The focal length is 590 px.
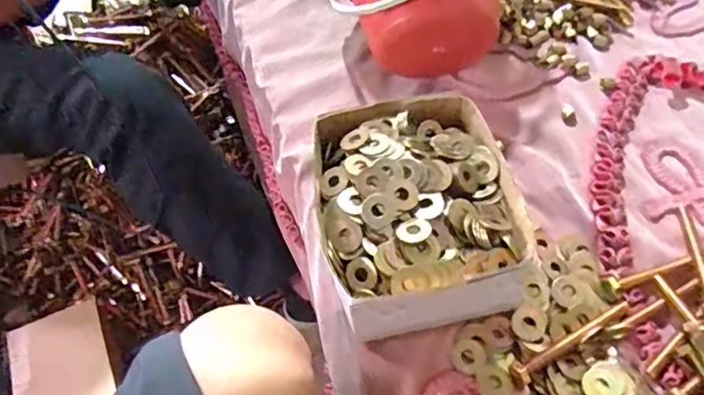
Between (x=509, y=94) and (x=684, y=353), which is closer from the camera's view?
(x=684, y=353)

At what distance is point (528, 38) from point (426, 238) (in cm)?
31.4

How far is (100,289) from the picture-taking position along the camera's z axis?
94.8 centimetres

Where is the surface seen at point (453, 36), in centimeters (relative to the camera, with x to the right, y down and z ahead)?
(9.4, -14.9, 55.1)

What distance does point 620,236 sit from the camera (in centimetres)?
47.0

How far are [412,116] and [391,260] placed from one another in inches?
5.49

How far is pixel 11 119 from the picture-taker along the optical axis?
712mm

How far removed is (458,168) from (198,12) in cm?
75.8

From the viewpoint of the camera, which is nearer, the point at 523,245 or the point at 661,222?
the point at 523,245

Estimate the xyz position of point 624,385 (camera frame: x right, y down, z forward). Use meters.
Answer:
(0.190, 0.131, 0.414)

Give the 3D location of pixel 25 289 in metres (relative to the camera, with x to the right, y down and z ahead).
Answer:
(-0.539, 0.152, 0.982)

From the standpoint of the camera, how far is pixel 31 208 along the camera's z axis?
96.7cm

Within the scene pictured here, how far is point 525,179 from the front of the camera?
516mm

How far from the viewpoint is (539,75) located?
0.60 m

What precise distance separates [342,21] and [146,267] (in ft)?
1.69

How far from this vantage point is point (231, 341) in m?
0.39

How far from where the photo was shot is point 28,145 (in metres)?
0.75

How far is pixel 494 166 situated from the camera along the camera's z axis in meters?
0.46

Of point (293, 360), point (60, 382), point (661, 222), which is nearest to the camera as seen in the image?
point (293, 360)

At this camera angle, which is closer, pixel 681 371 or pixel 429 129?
pixel 681 371

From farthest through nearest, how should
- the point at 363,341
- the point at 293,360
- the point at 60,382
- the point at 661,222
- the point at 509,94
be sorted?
the point at 60,382
the point at 509,94
the point at 661,222
the point at 363,341
the point at 293,360

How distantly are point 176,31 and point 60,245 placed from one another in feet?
1.29

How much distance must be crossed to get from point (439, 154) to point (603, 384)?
7.92 inches
